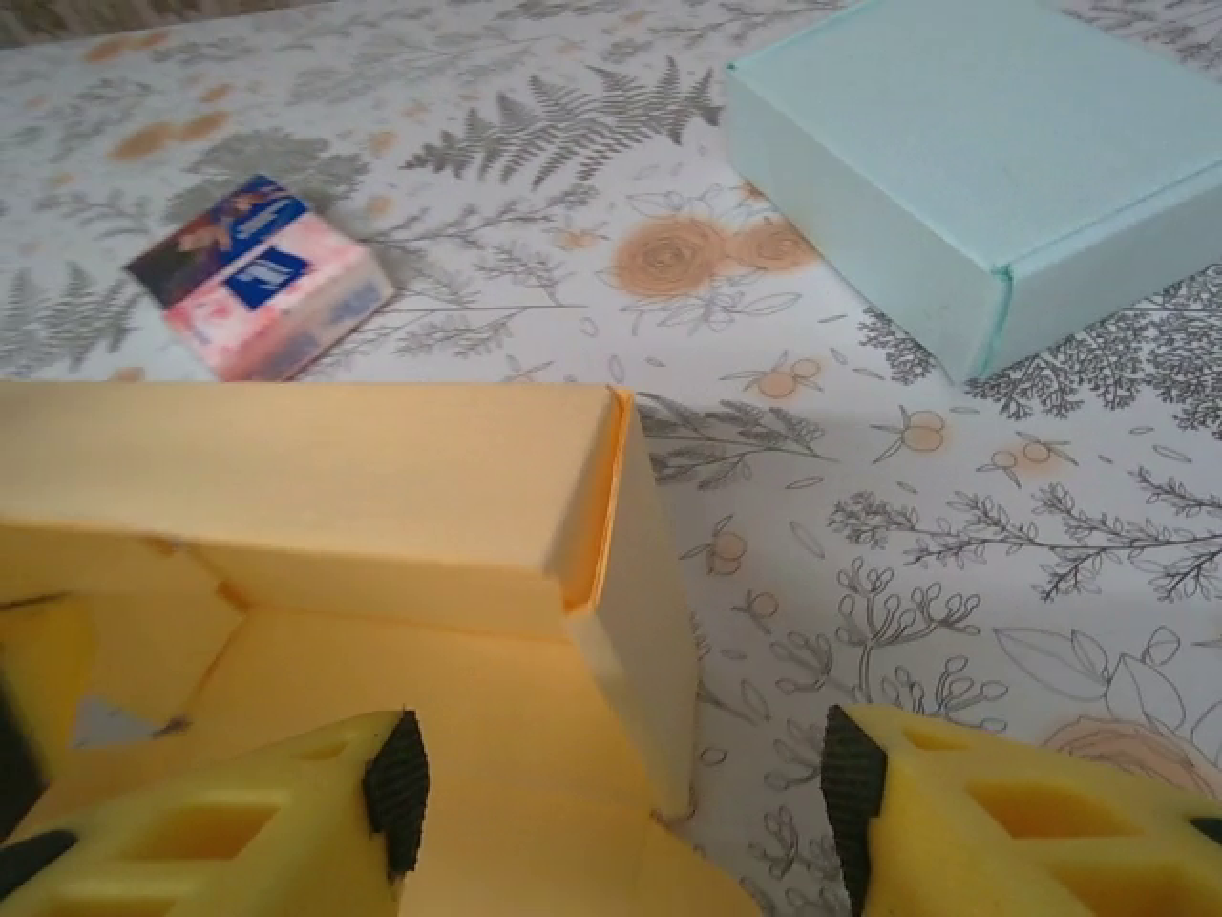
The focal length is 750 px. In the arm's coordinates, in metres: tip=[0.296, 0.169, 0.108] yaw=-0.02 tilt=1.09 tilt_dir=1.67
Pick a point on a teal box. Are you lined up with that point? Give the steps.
Teal box: pixel (999, 167)
Spot straight below the gripper: (718, 861)
Error right in the image ≈ 0.104 m
Error up in the image ≈ 0.168 m
Image right, in the arm's axes = (cos(yaw), sin(yaw)) = (cos(-0.02), sin(-0.02)) = (1.000, -0.020)
Image up, in the arm's axes = (-sin(yaw), cos(yaw)) = (0.020, 1.000)
Move = error right · image right + error up · image up = 0.104 · (1.000, -0.020) + 0.168 · (0.020, 1.000) = (0.107, 0.166) m
Goal = tip + move = (0.296, 0.169) + (0.107, 0.166) = (0.403, 0.335) m
Length of the move = √(0.107² + 0.166²) = 0.197 m
Lined up (within 0.02 m)? 0.197 ≥ 0.02, so no
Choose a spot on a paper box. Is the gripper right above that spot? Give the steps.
Paper box: pixel (291, 616)
Spot straight below the gripper: (718, 861)
Error right in the image ≈ -0.121 m
Error up in the image ≈ 0.070 m
Image right, in the arm's axes = (cos(yaw), sin(yaw)) = (cos(-0.02), sin(-0.02)) = (1.000, -0.020)
Image up, in the arm's axes = (-sin(yaw), cos(yaw)) = (0.020, 1.000)
Move = error right · image right + error up · image up = -0.121 · (1.000, -0.020) + 0.070 · (0.020, 1.000) = (-0.120, 0.072) m
Goal = tip + move = (0.296, 0.169) + (-0.120, 0.072) = (0.176, 0.241) m
Length of the move = √((-0.120)² + 0.072²) = 0.140 m
Lined up (within 0.02 m)? 0.140 ≥ 0.02, so no
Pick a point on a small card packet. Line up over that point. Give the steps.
Small card packet: pixel (260, 285)
Spot straight below the gripper: (718, 861)
Error right in the image ≈ -0.153 m
Error up in the image ≈ 0.198 m
Image right, in the arm's axes = (cos(yaw), sin(yaw)) = (cos(-0.02), sin(-0.02)) = (1.000, -0.020)
Image up, in the arm's axes = (-sin(yaw), cos(yaw)) = (0.020, 1.000)
Move = error right · image right + error up · image up = -0.153 · (1.000, -0.020) + 0.198 · (0.020, 1.000) = (-0.149, 0.201) m
Goal = tip + move = (0.296, 0.169) + (-0.149, 0.201) = (0.147, 0.370) m
Length of the move = √((-0.149)² + 0.201²) = 0.250 m
Lined up already (within 0.02 m)? 0.250 ≥ 0.02, so no
